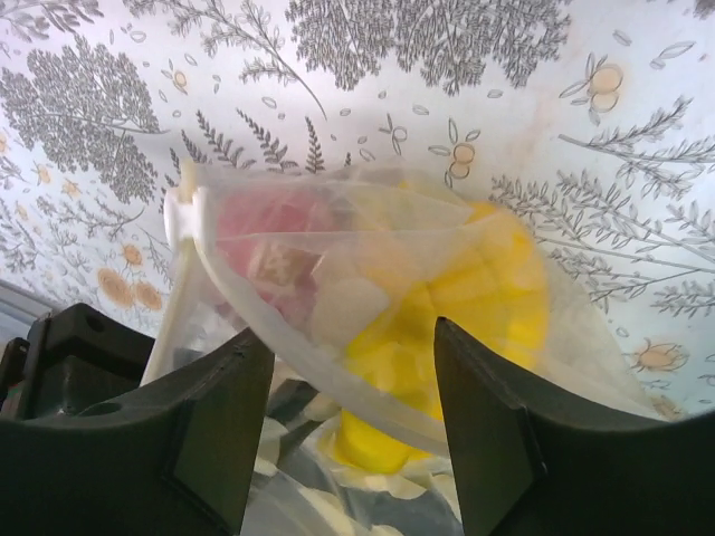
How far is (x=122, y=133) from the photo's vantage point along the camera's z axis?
284mm

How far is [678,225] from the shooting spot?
179mm

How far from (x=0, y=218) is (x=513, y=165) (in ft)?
1.495

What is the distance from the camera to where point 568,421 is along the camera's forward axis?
0.066m

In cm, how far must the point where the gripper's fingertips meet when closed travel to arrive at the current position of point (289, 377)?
5.2

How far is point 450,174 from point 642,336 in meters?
0.121

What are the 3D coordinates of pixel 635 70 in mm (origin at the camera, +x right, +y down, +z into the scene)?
(102, -74, 159)

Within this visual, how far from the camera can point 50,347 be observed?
14.9 cm

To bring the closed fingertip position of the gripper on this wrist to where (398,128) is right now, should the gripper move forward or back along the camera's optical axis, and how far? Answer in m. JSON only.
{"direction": "forward", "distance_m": 0.058}

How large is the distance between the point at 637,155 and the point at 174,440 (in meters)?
0.189

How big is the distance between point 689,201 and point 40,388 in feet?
0.796

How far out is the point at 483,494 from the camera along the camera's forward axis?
91 mm

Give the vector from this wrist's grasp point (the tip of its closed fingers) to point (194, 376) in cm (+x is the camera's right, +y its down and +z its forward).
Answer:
(-3.4, 0.3, -5.5)

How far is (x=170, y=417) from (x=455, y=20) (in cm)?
17.7

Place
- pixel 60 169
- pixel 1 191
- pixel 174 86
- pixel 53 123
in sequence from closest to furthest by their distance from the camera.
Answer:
1. pixel 174 86
2. pixel 53 123
3. pixel 60 169
4. pixel 1 191

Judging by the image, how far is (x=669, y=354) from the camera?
0.207 m

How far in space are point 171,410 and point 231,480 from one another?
3.6cm

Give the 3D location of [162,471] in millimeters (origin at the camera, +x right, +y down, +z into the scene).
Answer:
(-29, 30, 65)

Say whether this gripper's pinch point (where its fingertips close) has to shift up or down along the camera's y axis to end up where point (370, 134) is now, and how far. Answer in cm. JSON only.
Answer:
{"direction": "up", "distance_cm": 8.7}

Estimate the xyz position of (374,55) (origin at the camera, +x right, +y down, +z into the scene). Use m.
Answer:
(0.008, -0.097, 0.194)

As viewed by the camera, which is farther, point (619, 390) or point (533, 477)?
point (619, 390)

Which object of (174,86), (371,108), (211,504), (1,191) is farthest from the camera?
(1,191)

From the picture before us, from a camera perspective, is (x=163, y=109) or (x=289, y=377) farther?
(x=163, y=109)

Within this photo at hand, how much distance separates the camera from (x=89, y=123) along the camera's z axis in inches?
11.47

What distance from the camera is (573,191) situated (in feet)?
0.620

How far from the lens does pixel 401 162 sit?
0.215 meters

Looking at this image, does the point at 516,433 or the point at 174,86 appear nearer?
the point at 516,433
